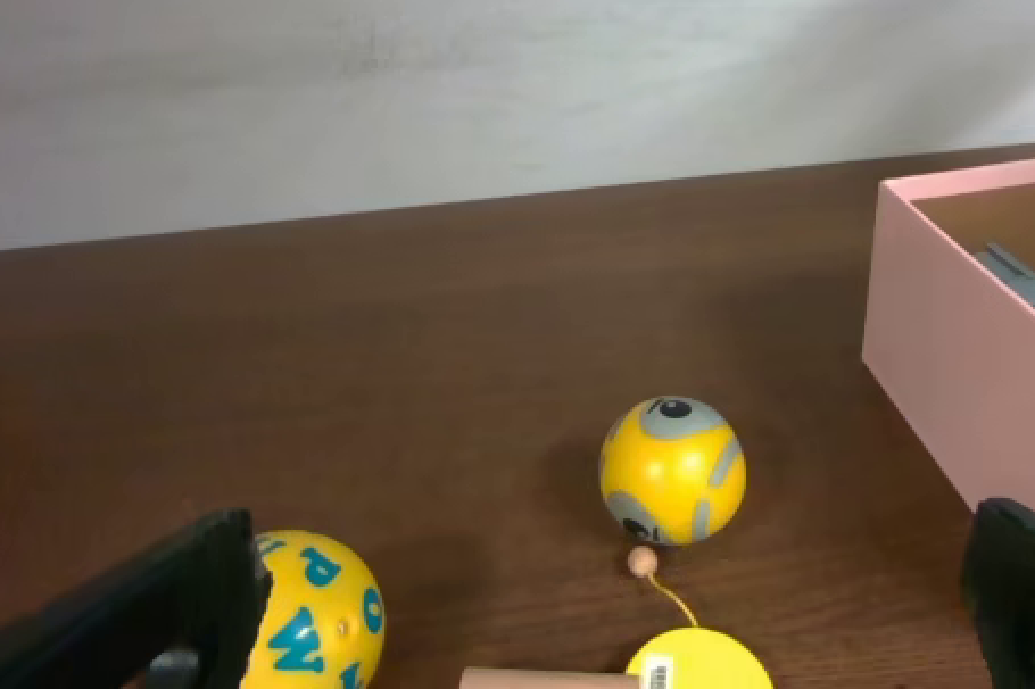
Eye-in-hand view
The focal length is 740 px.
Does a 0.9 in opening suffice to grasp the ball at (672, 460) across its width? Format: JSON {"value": false}
